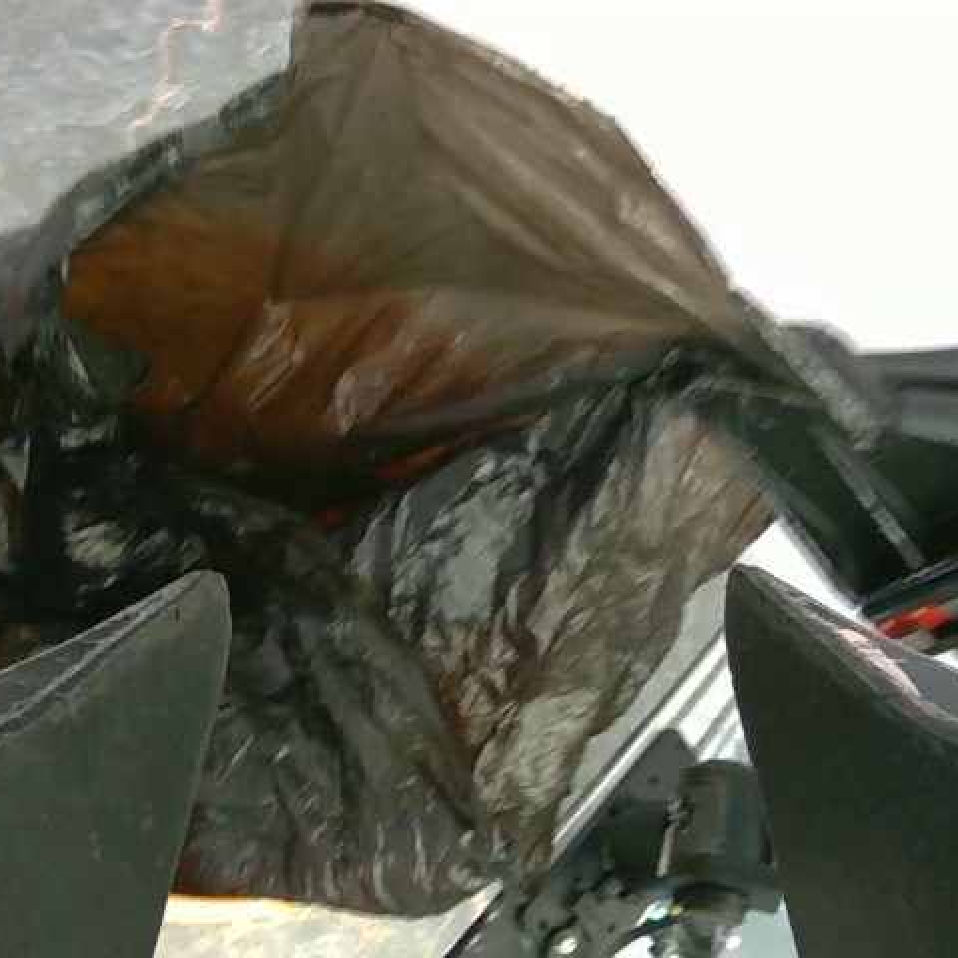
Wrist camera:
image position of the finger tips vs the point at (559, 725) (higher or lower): Higher.
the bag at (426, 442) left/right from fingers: 16 mm to the left.
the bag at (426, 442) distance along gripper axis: 106 mm.
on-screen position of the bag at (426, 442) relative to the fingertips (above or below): Above.
